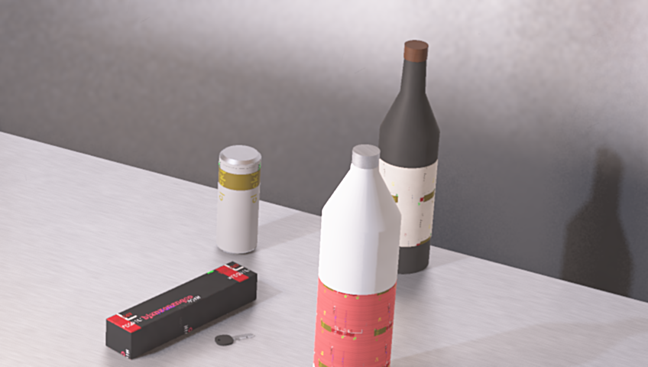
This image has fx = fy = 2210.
camera depth of the bottle located at (411, 159): 2.7 meters.
measured distance the can located at (238, 199) to the bottle located at (411, 159): 0.2 meters.
the key located at (229, 339) depth value: 2.6 meters.
lens-to-spot at (161, 321) distance: 2.6 meters.
true distance the spot at (221, 185) to the spot at (211, 310): 0.2 meters.
the can located at (238, 199) depth: 2.8 meters.
camera depth of the spot at (412, 169): 2.7 meters.
